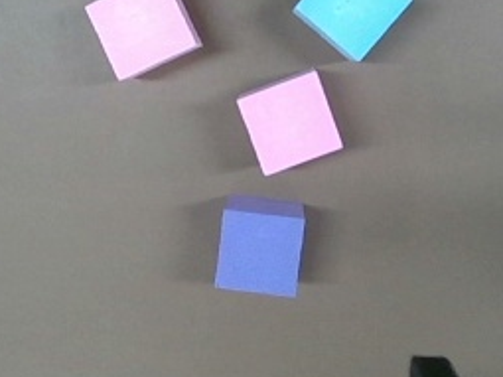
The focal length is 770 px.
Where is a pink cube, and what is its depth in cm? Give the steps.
Pixel: (143, 24)
Edge pixels: (103, 44), (183, 7)
Span in pixels = √((183 - 103)² + (44 - 7)²) = 88 px
True span ≈ 6.5 cm
Distance = focal length · true span / span in pixels = 770 · 6.5 / 88 = 56.9 cm
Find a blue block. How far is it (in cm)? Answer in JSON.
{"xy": [354, 2], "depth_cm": 54.8}
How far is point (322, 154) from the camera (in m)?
0.559
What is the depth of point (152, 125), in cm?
62.4
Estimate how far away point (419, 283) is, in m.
0.623
